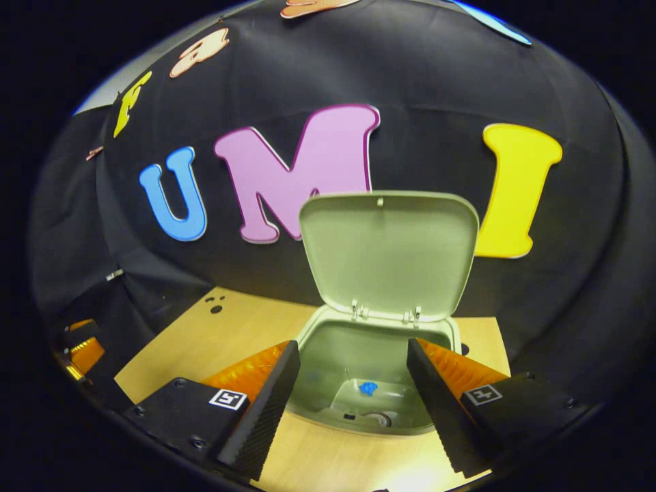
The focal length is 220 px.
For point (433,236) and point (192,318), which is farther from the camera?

Point (192,318), it's more distant.

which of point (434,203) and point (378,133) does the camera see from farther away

Point (378,133) is more distant.

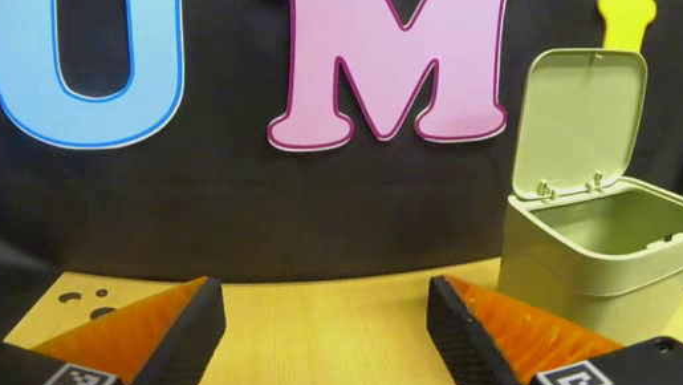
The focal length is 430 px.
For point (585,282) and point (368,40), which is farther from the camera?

Point (368,40), it's more distant.

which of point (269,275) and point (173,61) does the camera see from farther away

Point (269,275) is more distant.

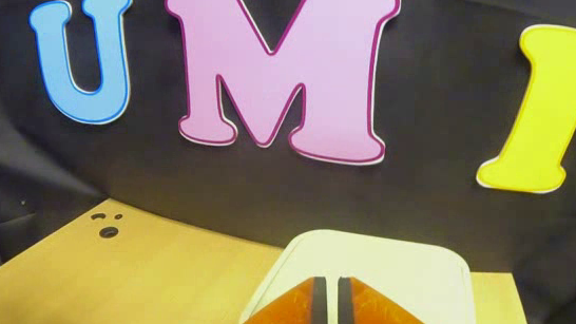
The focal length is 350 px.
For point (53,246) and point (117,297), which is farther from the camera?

Point (53,246), it's more distant.

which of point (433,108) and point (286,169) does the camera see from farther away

Point (286,169) is more distant.

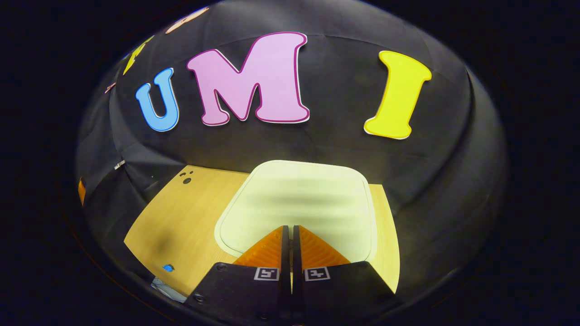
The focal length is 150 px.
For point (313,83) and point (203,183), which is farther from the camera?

Point (203,183), it's more distant.

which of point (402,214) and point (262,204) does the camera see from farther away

Point (402,214) is more distant.

